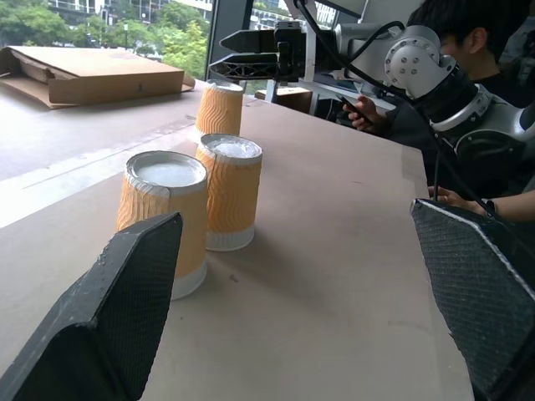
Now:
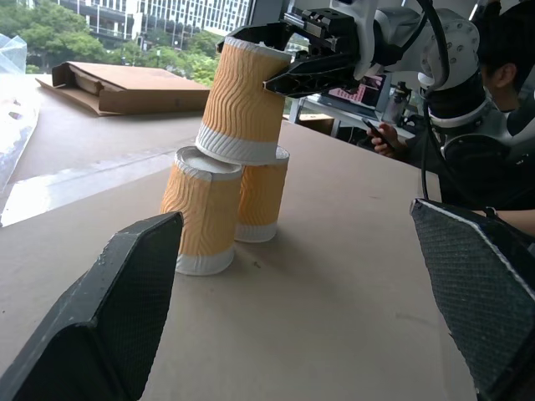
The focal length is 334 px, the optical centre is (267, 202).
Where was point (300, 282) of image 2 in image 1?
[282, 295]
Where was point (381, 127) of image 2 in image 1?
[360, 100]
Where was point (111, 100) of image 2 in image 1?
[63, 90]
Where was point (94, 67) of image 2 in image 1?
[41, 51]
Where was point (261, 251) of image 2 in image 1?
[237, 261]
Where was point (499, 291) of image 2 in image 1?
on the gripper
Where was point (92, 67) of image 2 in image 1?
[39, 51]
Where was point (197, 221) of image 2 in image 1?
hidden
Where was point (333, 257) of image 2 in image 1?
[317, 259]
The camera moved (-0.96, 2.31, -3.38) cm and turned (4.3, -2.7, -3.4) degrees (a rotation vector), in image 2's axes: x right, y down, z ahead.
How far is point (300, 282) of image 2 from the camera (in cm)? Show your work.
In image 1: (282, 295)
Lens distortion: small
With the camera's turn undone = (282, 295) rotated by (-4.3, 2.7, 3.4) degrees = (292, 324)
Shift in y = 324 - 282 = 42 px
Pixels from centre = 324 - 202 = 122 px
Depth = (focal length * move down - pixels from centre * move ahead) / shift = (334 * 2.31 - 122 * (-3.38)) / 42 = (771.54 - (-412.36)) / 42 = 1183.9 / 42 = 28.2 cm
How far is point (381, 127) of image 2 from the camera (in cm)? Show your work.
In image 1: (360, 100)
Lens distortion: small
With the camera's turn undone = (360, 100) rotated by (-4.3, 2.7, 3.4) degrees = (380, 132)
Shift in y = 132 - 127 = 5 px, too small to triangulate
Estimated depth ~ 103.5 cm
